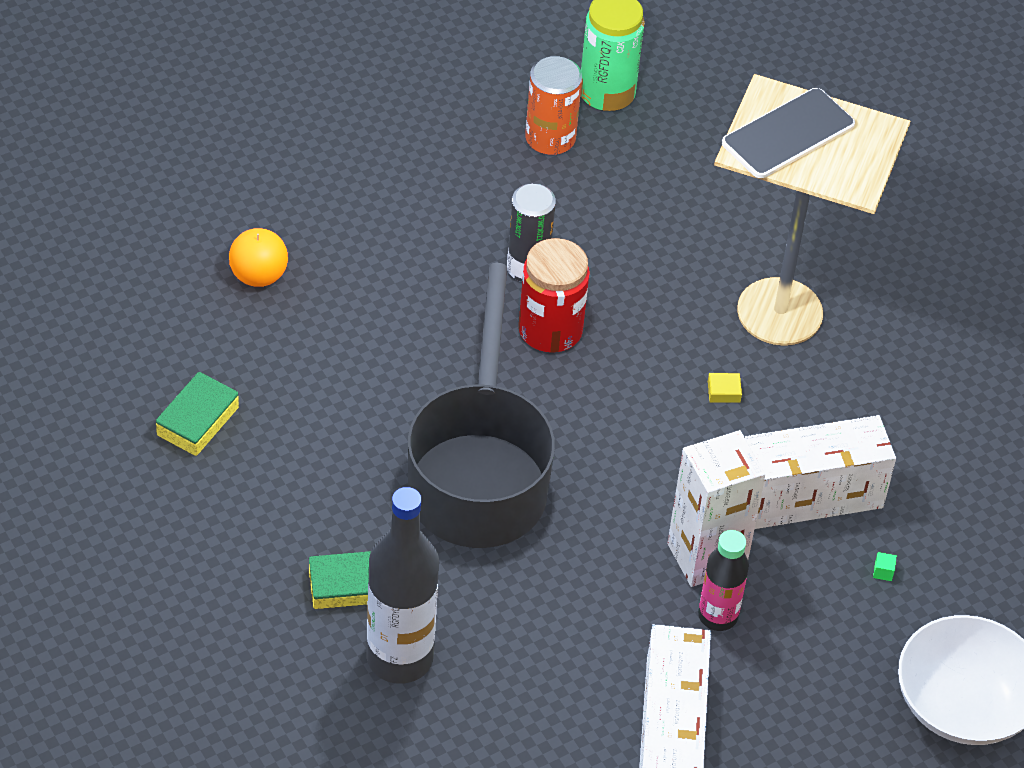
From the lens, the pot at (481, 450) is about 351 centimeters away.
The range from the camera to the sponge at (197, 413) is 349 centimeters.
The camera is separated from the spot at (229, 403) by 350 centimeters.
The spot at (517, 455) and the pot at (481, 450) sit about 4 centimeters from each other.
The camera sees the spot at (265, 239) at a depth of 362 centimeters.
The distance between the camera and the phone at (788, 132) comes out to 342 centimeters.
